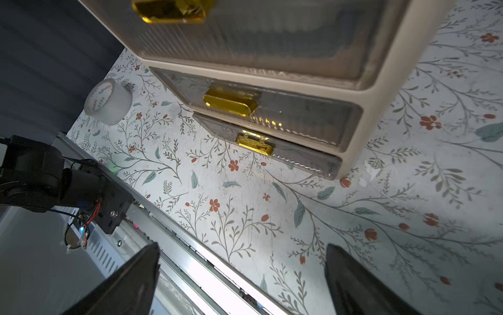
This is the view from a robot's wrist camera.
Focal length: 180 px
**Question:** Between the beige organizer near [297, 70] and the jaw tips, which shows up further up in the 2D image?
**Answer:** The beige organizer near [297, 70] is further up in the 2D image.

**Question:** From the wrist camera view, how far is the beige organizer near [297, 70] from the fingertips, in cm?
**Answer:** The beige organizer near [297, 70] is 10.6 cm away.

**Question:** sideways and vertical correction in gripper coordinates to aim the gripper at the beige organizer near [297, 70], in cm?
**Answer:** You'd move 3.3 cm right and 8.2 cm up.

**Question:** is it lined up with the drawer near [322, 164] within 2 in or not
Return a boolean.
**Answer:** false

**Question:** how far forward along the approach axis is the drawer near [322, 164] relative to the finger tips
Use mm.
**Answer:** Around 109 mm forward.

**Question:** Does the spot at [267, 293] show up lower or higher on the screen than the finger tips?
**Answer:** In the frame, the spot at [267, 293] appears lower than the finger tips.

